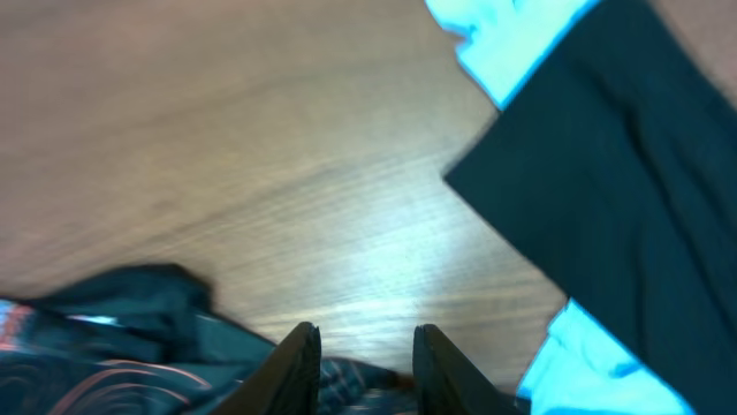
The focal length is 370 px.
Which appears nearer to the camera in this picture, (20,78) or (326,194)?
(326,194)

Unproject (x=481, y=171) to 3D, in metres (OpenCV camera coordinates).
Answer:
(0.096, -0.028, 0.307)

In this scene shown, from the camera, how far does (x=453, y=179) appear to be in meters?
0.311

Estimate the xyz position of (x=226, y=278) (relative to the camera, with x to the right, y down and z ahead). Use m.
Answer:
(-0.126, 0.066, 0.338)

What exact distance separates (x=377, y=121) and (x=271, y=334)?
209 millimetres

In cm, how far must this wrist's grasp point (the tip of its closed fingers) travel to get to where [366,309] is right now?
22.1

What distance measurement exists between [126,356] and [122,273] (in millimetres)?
77

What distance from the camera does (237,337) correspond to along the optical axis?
326 mm

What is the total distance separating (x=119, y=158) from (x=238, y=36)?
0.177 metres

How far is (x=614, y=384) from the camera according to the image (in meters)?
0.264

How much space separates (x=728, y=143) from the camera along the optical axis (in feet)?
0.858

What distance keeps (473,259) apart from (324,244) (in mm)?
126

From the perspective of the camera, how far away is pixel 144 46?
0.403m

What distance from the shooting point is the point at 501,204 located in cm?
29.9

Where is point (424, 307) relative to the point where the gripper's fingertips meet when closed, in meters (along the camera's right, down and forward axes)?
(0.048, 0.047, 0.207)

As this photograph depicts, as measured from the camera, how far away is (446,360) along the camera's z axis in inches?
2.84

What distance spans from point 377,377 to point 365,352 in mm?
21

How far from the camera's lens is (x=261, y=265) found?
1.095 feet

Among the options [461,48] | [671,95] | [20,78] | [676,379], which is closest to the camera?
[676,379]

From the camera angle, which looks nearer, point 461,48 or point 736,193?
point 736,193

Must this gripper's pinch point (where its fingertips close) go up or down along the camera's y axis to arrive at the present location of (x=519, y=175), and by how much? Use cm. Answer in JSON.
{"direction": "up", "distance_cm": 5.9}

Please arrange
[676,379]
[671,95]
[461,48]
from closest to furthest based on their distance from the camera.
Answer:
[676,379], [671,95], [461,48]

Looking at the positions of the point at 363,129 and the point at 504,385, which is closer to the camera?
the point at 504,385

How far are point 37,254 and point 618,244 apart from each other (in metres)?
0.536

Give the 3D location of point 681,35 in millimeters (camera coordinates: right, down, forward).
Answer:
(254, -137, 297)

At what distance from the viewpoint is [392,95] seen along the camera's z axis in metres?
0.339

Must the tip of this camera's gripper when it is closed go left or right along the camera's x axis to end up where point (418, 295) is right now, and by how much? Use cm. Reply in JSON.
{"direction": "right", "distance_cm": 4.4}
